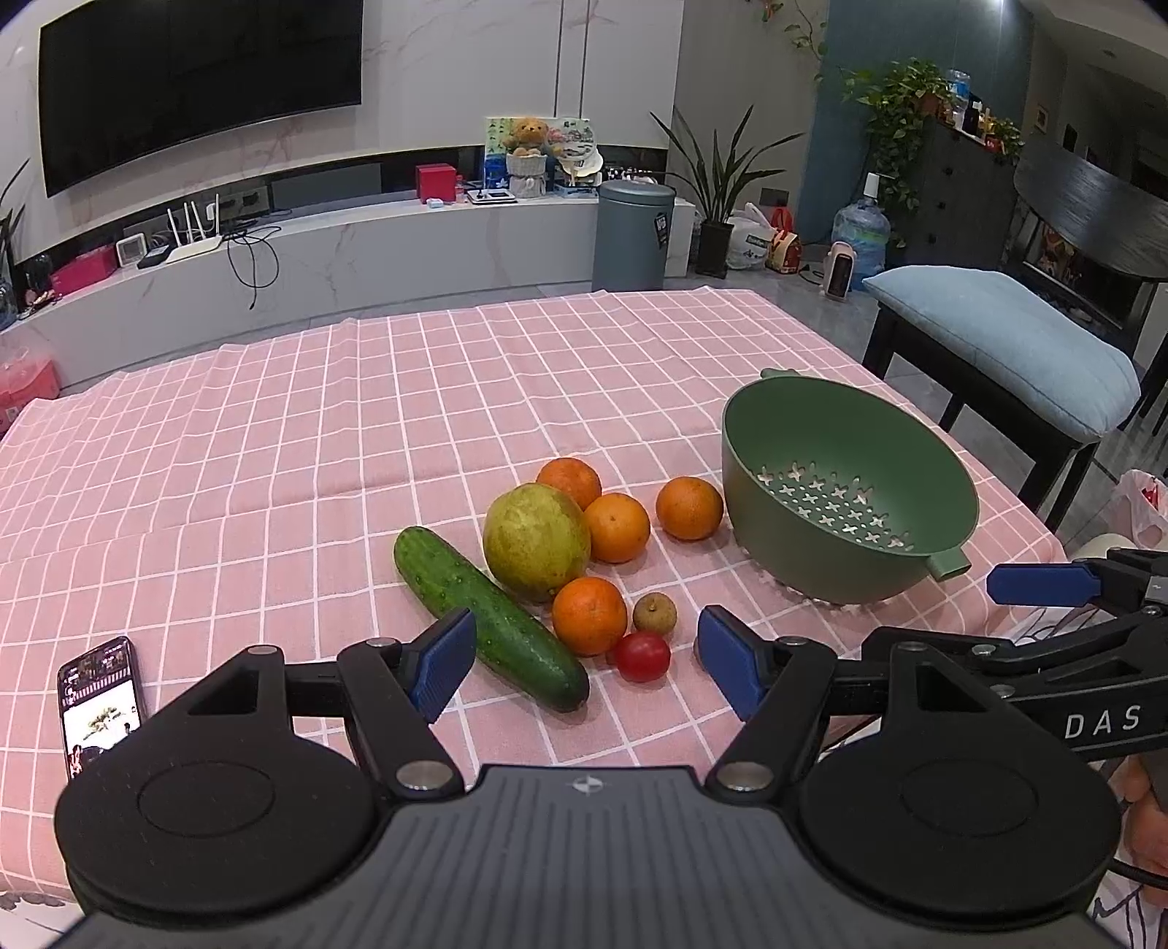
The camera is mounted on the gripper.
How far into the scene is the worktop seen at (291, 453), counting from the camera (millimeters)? 420 millimeters
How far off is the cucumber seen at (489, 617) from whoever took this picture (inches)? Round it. 11 inches
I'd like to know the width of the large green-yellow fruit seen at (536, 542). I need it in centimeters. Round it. 6 centimeters
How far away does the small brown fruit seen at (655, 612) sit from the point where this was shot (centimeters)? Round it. 30 centimeters
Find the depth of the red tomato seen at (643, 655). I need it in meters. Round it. 0.28 meters
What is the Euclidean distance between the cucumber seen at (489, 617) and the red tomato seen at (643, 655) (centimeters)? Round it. 8 centimeters
